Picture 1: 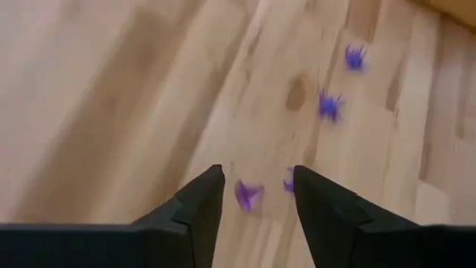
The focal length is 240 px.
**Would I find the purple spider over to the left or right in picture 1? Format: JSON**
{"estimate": "right"}

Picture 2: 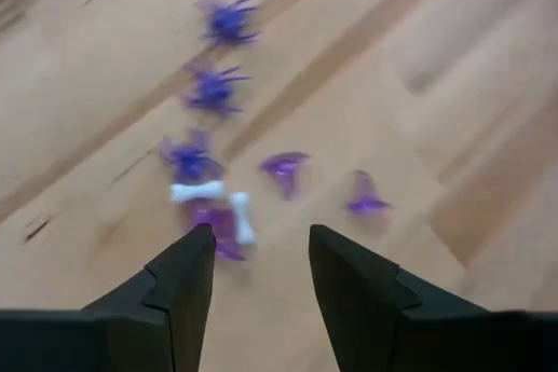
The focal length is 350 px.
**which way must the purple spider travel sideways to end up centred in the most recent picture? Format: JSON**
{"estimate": "right"}

